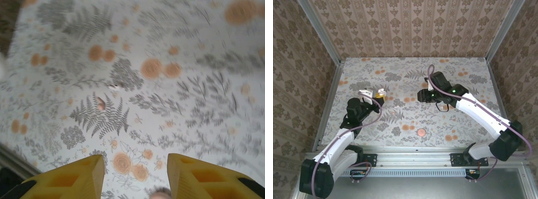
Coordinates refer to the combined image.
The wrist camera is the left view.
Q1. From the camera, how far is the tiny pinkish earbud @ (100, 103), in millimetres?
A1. Approximately 356 mm.

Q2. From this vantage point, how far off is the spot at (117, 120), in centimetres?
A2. Its depth is about 33.4 cm.

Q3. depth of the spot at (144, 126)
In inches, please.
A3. 12.2 in.

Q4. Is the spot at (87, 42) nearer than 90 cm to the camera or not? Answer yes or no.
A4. Yes

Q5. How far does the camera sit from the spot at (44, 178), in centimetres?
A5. Its depth is about 6.5 cm.

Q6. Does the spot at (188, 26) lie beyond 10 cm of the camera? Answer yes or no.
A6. Yes

